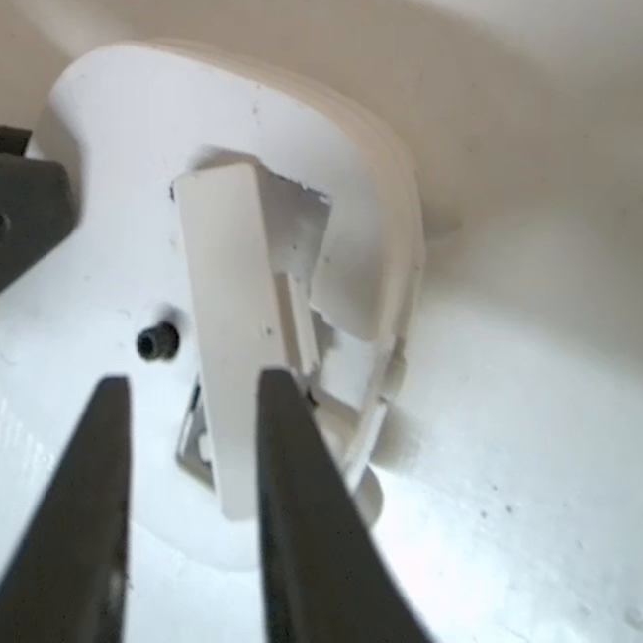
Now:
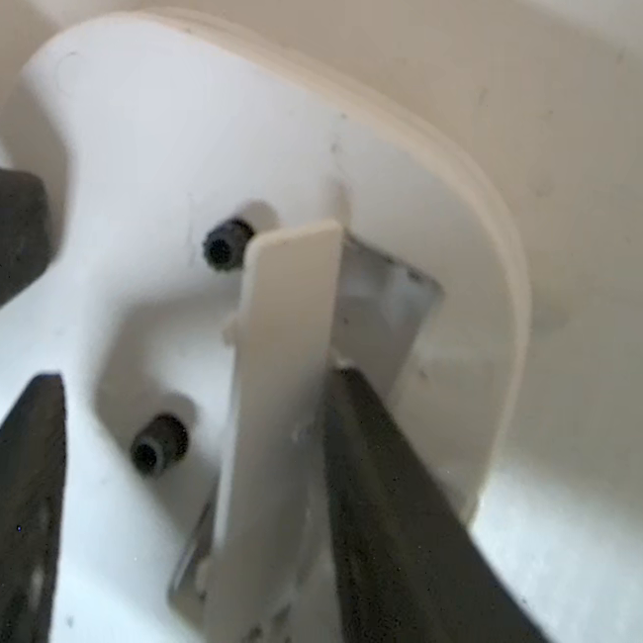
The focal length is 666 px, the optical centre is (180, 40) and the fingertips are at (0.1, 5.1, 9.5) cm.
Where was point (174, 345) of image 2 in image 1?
[163, 272]
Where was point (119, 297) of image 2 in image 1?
[125, 246]
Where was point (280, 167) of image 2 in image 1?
[220, 131]
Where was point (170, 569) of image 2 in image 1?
[176, 436]
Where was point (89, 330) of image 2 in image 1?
[107, 273]
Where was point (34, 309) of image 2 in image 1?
[68, 262]
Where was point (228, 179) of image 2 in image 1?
[187, 147]
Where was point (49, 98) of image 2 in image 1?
[67, 111]
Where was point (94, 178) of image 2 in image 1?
[100, 163]
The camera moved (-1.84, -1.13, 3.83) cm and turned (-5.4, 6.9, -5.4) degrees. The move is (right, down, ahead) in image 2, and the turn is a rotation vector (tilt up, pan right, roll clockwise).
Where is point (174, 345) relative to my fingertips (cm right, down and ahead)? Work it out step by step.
Same point in image 1: (163, 272)
Lens distortion: small
With the camera's turn undone = (163, 272) rotated by (5.4, -6.9, 5.4) degrees = (65, 200)
Disparity in y = 200 - 345 = -145 px
Pixels from centre = 200 - 40 = 160 px
Depth = (focal length * move down - pixels from centre * move ahead) / disparity = (666 * (-1.13) - 160 * 3.83) / (-145) = (-752.58 - 612.8) / (-145) = -1365.38 / (-145) = 9.4 cm
Right of the camera ~ -0.1 cm
Down from the camera ~ 4.0 cm
Offset = (right, down, depth) - fingertips = (-0.1, 4.0, 9.4) - (0.1, 5.1, 9.5) = (-0.2, -1.1, -0.1) cm
Between the fingers? yes
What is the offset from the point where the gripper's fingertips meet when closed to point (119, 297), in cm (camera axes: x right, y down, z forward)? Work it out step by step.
Same point in image 1: (125, 246)
Lens distortion: small
With the camera's turn undone = (125, 246) rotated by (5.4, -6.9, 5.4) degrees = (29, 172)
Disparity in y = 172 - 297 = -125 px
Pixels from centre = 172 - 40 = 132 px
Depth = (focal length * move down - pixels from centre * move ahead) / disparity = (666 * (-1.13) - 132 * 3.83) / (-125) = (-752.58 - 505.56) / (-125) = -1258.14 / (-125) = 10.1 cm
Right of the camera ~ -0.9 cm
Down from the camera ~ 3.6 cm
Offset = (right, down, depth) - fingertips = (-0.9, 3.6, 10.1) - (0.1, 5.1, 9.5) = (-1.0, -1.5, 0.6) cm
Between the fingers? maybe
